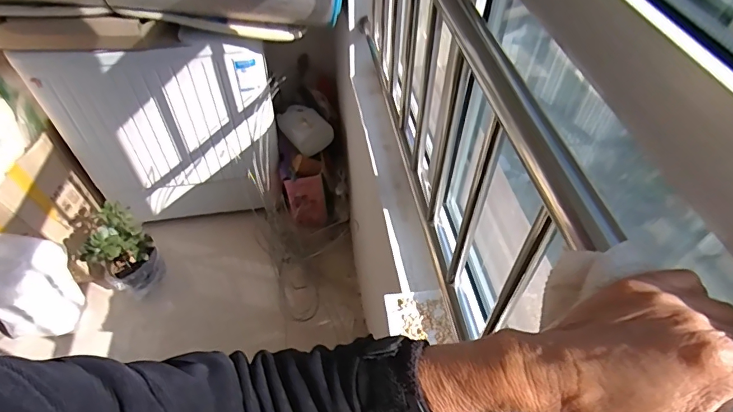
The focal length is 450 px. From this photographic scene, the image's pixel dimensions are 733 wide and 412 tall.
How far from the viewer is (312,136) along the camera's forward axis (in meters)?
1.665

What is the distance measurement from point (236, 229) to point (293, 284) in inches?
15.43

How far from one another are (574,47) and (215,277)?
1.702 m

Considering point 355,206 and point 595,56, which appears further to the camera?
point 355,206

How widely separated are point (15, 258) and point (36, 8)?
70.3cm

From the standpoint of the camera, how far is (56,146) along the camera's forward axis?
1406mm

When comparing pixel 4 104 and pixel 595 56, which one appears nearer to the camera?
pixel 595 56

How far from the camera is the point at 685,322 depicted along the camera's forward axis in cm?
22.9

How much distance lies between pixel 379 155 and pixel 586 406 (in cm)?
101.6

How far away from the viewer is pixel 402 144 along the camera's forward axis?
96.2cm

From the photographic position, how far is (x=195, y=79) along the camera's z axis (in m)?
1.348

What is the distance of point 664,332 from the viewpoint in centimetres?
22.9

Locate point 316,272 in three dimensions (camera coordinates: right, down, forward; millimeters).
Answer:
(-190, 250, 1638)

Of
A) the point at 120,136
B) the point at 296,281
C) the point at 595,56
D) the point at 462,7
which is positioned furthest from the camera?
the point at 296,281

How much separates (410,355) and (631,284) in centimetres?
13.3

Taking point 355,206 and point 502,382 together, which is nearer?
point 502,382

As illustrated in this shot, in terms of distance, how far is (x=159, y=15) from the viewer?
1170mm

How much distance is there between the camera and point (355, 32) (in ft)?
4.345

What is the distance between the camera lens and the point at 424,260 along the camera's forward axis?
0.923 m

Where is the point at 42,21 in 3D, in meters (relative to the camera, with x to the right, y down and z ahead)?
(-0.796, -0.451, 1.077)

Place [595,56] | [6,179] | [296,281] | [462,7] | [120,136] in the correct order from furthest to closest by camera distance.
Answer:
[296,281], [120,136], [6,179], [595,56], [462,7]

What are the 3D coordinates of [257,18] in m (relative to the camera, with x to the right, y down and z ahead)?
(-0.298, -0.506, 1.218)

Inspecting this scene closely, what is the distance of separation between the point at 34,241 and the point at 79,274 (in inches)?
9.75
